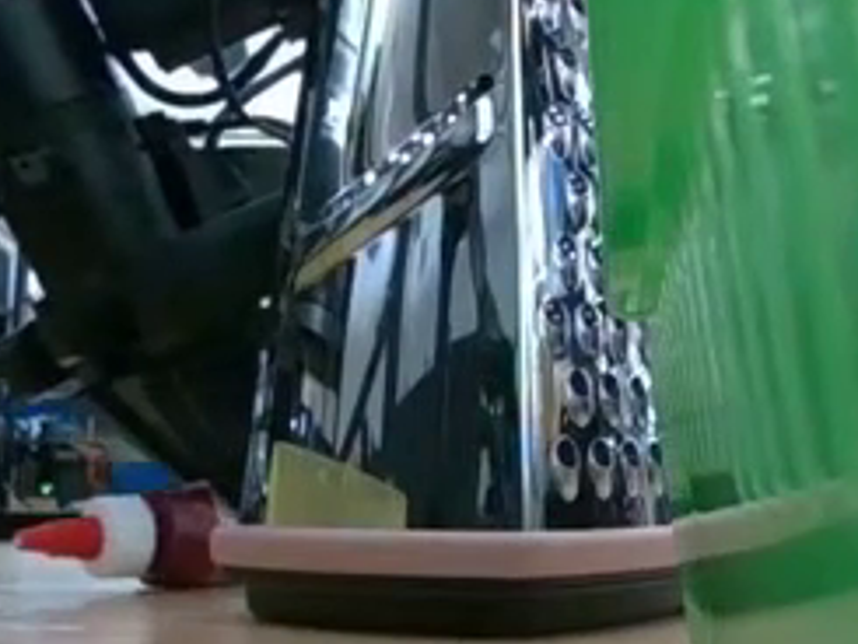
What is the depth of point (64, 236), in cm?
37.1
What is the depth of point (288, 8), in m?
0.388
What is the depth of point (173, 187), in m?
0.395
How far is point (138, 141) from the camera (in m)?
0.385
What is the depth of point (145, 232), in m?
0.379
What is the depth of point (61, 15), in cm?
37.2
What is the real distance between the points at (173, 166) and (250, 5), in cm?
6.2
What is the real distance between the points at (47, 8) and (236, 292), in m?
0.126
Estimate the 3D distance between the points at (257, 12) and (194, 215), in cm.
7.3
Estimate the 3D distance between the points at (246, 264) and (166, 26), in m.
0.099
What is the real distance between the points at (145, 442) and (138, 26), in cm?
14.3
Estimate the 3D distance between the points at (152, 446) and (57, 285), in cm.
6.7
